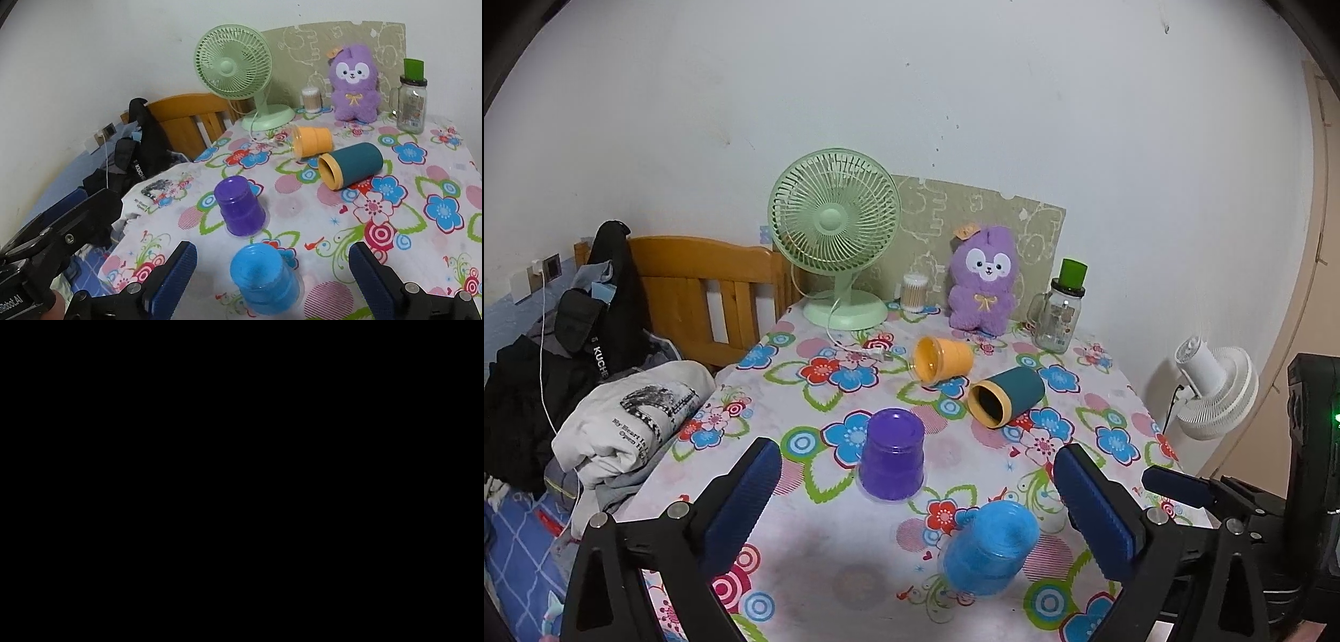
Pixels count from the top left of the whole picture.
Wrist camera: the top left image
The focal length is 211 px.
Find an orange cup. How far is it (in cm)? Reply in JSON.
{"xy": [312, 140], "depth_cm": 40.6}
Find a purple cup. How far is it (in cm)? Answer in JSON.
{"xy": [241, 206], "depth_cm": 28.8}
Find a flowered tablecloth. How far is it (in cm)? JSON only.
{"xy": [428, 261], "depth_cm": 21.1}
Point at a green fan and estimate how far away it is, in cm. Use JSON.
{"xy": [236, 69], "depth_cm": 45.1}
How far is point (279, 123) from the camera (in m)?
0.599
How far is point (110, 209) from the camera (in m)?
0.086
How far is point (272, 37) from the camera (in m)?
0.544
